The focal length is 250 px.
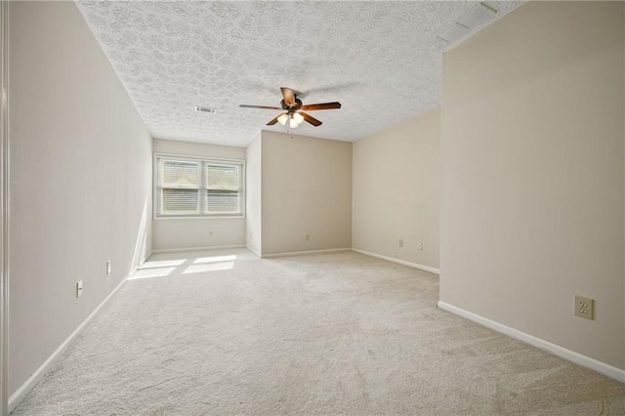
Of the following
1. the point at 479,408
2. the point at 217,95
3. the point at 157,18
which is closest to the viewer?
the point at 479,408

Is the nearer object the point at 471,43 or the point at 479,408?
the point at 479,408

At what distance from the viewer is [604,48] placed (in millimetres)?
1552

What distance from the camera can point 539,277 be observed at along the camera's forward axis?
1.82 m

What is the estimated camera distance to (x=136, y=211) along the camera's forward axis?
12.9ft

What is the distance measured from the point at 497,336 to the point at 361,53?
8.98ft

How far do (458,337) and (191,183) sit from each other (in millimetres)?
5926

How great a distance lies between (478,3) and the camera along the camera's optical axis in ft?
6.19

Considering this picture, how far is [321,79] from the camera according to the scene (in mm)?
2986

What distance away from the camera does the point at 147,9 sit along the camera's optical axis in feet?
6.27

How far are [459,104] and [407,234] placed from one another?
99.9 inches

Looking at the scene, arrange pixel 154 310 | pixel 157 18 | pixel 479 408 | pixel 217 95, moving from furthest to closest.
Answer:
pixel 217 95
pixel 154 310
pixel 157 18
pixel 479 408

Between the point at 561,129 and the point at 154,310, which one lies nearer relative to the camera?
the point at 561,129

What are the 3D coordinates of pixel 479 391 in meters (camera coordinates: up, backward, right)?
(-1.00, -1.38, 0.91)

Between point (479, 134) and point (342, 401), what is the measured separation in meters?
2.28

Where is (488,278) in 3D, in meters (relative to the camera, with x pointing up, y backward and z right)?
(-0.60, -2.14, 1.49)

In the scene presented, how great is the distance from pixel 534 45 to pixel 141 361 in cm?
352

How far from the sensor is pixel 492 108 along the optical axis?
6.95 feet

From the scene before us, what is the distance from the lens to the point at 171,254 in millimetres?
5438

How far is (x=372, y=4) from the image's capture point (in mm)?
1879

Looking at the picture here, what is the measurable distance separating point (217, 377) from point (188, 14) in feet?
8.43

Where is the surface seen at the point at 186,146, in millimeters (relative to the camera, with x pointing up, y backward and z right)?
(1419, -5895, -2939)

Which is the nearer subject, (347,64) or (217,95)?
(347,64)
